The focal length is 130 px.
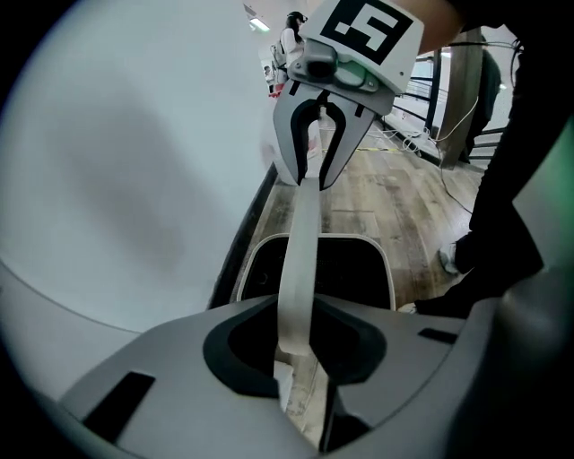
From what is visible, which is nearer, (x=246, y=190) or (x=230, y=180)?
(x=230, y=180)

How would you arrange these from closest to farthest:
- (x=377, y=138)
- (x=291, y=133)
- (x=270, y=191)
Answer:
(x=291, y=133), (x=270, y=191), (x=377, y=138)

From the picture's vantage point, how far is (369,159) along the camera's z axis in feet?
2.721

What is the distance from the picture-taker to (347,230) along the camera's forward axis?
0.541 metres

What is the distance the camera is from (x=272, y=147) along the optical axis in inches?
24.71

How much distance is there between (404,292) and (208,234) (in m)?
0.667

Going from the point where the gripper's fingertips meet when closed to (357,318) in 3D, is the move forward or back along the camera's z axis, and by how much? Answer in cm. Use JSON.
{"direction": "back", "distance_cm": 5.1}

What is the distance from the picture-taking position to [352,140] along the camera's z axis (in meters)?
0.115

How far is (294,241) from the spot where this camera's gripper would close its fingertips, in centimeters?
4.2

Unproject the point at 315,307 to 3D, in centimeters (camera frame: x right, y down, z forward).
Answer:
(1.9, 5.8, 9.0)

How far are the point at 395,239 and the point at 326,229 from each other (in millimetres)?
296

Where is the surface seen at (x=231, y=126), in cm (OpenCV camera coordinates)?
(-22.1, -39.4, 43.0)

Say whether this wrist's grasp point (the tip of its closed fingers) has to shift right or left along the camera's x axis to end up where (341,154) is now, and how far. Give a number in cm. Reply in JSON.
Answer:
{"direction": "right", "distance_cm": 4.6}

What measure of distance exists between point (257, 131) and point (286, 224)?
0.519m

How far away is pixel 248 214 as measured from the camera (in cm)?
59.2

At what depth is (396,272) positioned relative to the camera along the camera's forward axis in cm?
39.8

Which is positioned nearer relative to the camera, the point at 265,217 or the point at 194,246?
the point at 194,246

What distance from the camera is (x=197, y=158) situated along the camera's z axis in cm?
31.6

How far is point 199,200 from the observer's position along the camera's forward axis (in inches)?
13.43

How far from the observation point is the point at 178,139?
0.246 metres

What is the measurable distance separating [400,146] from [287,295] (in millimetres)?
1479

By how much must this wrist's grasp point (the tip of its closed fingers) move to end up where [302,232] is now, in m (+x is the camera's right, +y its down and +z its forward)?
(0.004, -0.050, 0.009)

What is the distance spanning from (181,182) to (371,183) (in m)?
0.850

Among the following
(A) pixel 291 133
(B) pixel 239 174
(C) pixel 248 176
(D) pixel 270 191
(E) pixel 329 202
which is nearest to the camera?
(A) pixel 291 133

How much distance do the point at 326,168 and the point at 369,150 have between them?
113.0 cm

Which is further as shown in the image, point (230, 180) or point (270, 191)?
point (270, 191)

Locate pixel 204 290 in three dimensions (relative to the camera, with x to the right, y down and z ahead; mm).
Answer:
(-259, 191, 353)
